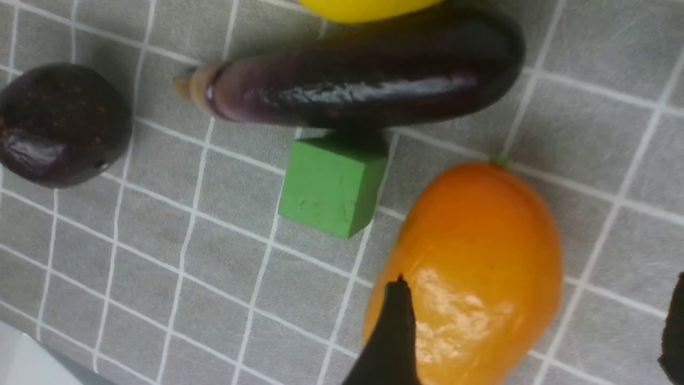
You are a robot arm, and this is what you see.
From the lens, the point at (176, 284) is about 28.8 cm away.
The distance separating the point at (517, 161) and the point at (181, 238) is roughly 18.7 cm.
Between the point at (317, 136) and the point at (3, 142), the distance is 14.4 cm.
In the depth comparison of the point at (517, 161) and the point at (317, 136), the closer one is the point at (517, 161).
Measured from the camera, the point at (181, 238) is 28.0 cm away.
